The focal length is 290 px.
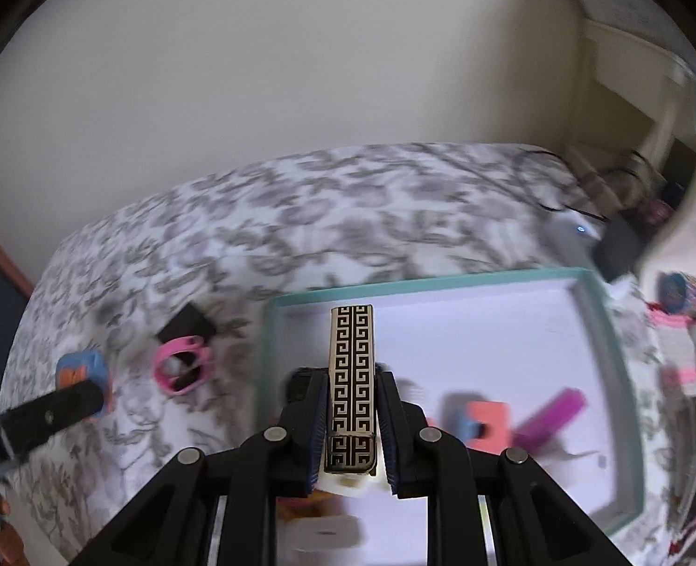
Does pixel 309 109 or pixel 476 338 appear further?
pixel 309 109

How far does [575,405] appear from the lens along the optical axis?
0.154 m

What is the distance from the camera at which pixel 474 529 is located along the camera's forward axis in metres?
0.039

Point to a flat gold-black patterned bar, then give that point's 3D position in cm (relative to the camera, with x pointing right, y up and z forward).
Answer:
(351, 372), at (0.1, -3.9, 12.1)

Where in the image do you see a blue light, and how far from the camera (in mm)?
[576,231], 231 mm

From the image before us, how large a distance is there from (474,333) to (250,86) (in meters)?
0.467

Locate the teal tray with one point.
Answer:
(618,377)

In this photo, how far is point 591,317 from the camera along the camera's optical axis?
19.4cm

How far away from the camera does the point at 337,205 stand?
0.339 meters

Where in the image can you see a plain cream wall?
(274, 69)

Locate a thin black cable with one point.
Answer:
(572,209)

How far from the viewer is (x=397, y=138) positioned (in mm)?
439

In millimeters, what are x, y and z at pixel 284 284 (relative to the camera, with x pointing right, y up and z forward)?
(-63, -1, 280)

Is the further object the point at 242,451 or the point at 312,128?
the point at 312,128

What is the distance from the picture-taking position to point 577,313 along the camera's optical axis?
0.682 feet

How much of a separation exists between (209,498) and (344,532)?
108 mm

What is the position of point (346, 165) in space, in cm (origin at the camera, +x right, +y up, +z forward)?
(-0.2, 17.1, 39.4)

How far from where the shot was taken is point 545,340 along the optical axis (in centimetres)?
20.1

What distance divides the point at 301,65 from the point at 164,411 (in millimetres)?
486

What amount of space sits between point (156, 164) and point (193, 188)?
129 millimetres

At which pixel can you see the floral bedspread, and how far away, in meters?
[353,200], 0.340 meters

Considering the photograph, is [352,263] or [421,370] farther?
[352,263]

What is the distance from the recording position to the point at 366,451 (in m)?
0.101
